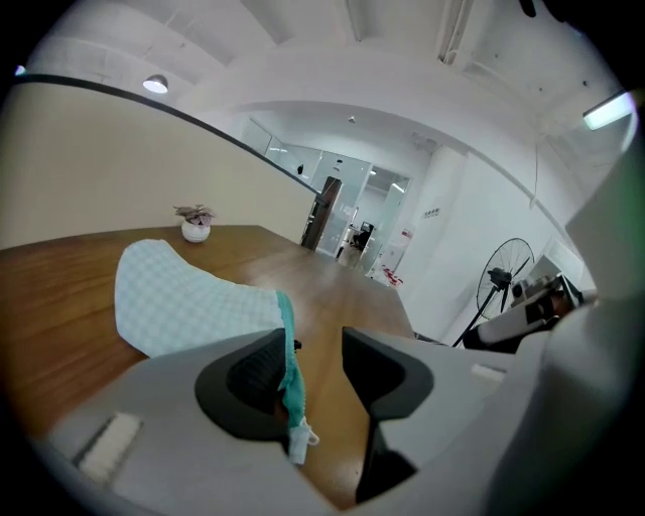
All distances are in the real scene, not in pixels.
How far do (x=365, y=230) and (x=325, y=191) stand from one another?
8.633ft

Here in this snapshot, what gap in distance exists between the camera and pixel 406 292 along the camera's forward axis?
162.3cm

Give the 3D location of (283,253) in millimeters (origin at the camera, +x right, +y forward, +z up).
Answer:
(-102, 431, 4)

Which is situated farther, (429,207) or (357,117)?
(357,117)

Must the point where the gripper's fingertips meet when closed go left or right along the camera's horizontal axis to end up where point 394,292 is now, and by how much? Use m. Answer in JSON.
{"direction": "right", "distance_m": 0.237}

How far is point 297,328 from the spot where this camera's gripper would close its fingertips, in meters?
0.097

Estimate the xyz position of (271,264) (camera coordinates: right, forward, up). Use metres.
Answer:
(-0.107, 0.335, -0.022)

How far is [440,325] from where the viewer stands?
3.974ft

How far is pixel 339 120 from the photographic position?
289.2 centimetres

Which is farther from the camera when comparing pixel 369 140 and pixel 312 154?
pixel 312 154

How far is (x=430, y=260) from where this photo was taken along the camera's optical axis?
1378 mm

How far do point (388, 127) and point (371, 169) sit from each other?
107.7 cm

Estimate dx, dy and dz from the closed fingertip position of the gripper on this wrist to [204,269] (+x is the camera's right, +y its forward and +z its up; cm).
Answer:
(-20.0, 10.9, 2.9)

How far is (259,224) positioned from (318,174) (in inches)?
133.03

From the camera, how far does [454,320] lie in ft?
3.676

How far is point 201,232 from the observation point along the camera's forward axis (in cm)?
26.9

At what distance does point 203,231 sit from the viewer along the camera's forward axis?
27.2cm

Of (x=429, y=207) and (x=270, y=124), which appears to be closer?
(x=429, y=207)

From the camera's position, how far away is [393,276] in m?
1.772

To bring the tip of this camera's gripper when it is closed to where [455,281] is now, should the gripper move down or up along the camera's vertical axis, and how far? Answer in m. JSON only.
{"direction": "down", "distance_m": 0.206}

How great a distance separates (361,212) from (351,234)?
2.187ft

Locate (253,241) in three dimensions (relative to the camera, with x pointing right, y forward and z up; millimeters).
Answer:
(-193, 425, 40)

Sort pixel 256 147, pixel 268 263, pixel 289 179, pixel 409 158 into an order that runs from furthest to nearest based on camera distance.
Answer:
pixel 256 147 > pixel 409 158 > pixel 289 179 > pixel 268 263

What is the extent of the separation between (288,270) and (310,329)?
170 millimetres

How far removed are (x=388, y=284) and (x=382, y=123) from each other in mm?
3497

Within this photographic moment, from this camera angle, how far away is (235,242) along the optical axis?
1.210ft

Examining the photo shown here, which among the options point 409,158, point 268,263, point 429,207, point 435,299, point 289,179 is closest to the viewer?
point 268,263
